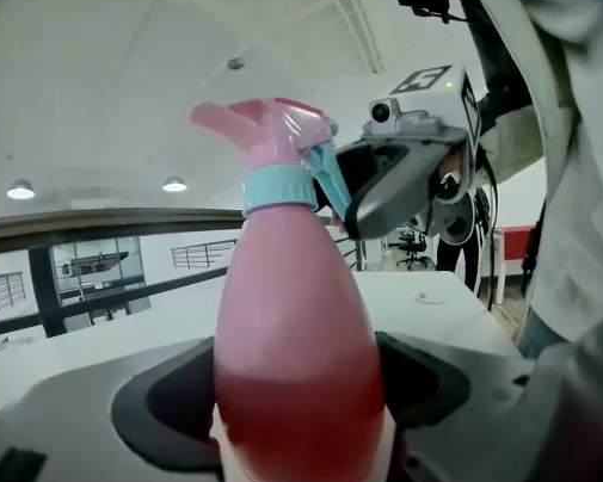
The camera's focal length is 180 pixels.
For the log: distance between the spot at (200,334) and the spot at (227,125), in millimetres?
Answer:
338 mm
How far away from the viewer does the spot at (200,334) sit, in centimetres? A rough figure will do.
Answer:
28 cm
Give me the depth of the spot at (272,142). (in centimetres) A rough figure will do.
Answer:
8 cm
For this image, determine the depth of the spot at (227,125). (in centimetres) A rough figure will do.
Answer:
7 cm
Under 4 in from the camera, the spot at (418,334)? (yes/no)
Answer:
no
